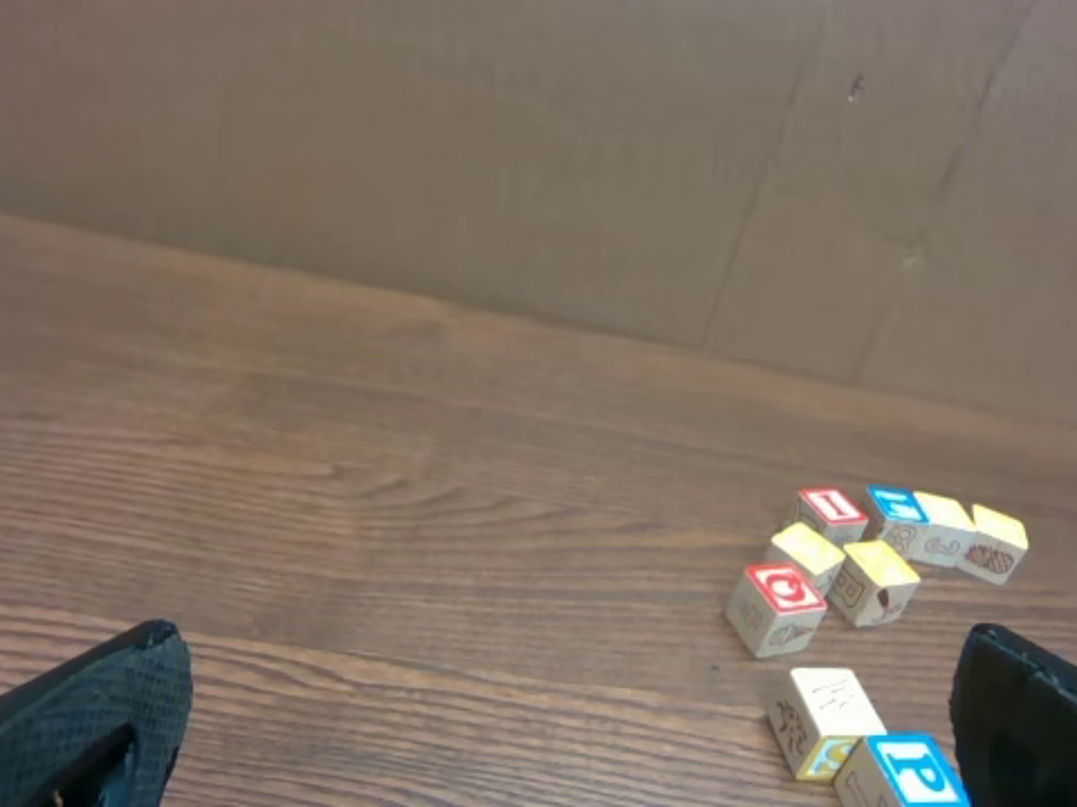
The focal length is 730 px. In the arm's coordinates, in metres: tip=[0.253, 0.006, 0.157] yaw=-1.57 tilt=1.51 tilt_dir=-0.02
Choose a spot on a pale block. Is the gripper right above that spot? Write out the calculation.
Pale block: pixel (775, 613)
Going straight down, the gripper lands: below the picture
Error right in the picture ≈ 0.131 m
Error up in the picture ≈ 0.170 m
Picture right, in the arm's axes = (cos(yaw), sin(yaw)) = (cos(-1.57), sin(-1.57)) = (0.001, -1.000)
Picture up, in the arm's axes = (-sin(yaw), cos(yaw)) = (1.000, 0.001)
Move = error right × picture right + error up × picture up = 0.131 × (0.001, -1.000) + 0.170 × (1.000, 0.001) = (0.170, -0.131) m
New position = tip + move = (0.253, 0.006) + (0.170, -0.131) = (0.423, -0.125) m
Length of the move = √(0.170² + (-0.131)²) = 0.215 m
Lined up (within 0.02 m)? 0.215 ≥ 0.02, so no
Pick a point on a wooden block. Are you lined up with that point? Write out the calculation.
Wooden block: pixel (820, 709)
Going straight down, the gripper lands: below the picture
Error right in the picture ≈ 0.135 m
Error up in the picture ≈ 0.120 m
Picture right, in the arm's axes = (cos(yaw), sin(yaw)) = (cos(-1.57), sin(-1.57)) = (0.001, -1.000)
Picture up, in the arm's axes = (-sin(yaw), cos(yaw)) = (1.000, 0.001)
Move = error right × picture right + error up × picture up = 0.135 × (0.001, -1.000) + 0.120 × (1.000, 0.001) = (0.120, -0.135) m
New position = tip + move = (0.253, 0.006) + (0.120, -0.135) = (0.373, -0.129) m
Length of the move = √(0.120² + (-0.135)²) = 0.181 m
Lined up (within 0.02 m)? 0.181 ≥ 0.02, so no
